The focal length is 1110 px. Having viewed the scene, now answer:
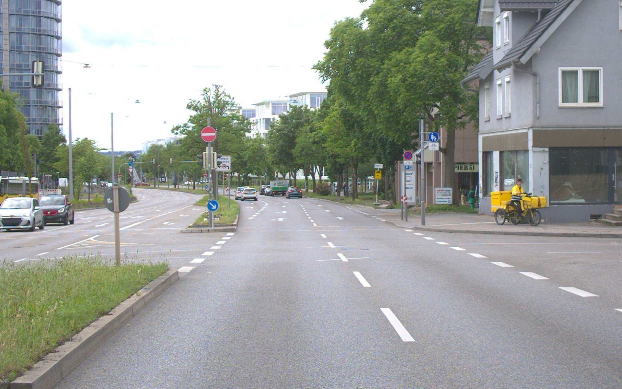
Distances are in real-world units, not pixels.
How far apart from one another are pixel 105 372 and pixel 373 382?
225 centimetres

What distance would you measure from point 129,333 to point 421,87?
152 ft

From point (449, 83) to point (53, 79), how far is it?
22924 millimetres

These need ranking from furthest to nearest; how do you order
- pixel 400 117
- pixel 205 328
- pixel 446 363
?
pixel 400 117 → pixel 205 328 → pixel 446 363

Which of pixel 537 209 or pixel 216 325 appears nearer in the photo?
pixel 216 325

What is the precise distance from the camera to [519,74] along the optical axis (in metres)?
45.7

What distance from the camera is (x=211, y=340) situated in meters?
11.2

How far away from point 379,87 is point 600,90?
19.7 m

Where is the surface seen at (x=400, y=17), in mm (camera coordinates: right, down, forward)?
(4828, -9077, 58625)

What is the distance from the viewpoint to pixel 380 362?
9.94 metres

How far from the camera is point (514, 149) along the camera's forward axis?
46.7 meters

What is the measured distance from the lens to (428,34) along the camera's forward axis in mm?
58632

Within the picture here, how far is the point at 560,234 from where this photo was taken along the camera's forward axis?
35.2m

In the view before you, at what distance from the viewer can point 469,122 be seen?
5857cm

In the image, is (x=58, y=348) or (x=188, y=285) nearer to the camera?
(x=58, y=348)

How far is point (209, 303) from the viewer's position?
575 inches

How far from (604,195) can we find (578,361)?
3314 centimetres

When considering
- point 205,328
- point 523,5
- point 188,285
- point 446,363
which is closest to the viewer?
point 446,363

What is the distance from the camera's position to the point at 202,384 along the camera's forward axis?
8753 millimetres

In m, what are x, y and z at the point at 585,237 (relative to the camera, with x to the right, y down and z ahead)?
(8.45, 1.43, 33.93)

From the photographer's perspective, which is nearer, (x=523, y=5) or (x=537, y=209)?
(x=537, y=209)

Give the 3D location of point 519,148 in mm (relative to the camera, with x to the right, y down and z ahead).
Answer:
(8689, -1703, 45833)

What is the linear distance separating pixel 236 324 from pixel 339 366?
295cm
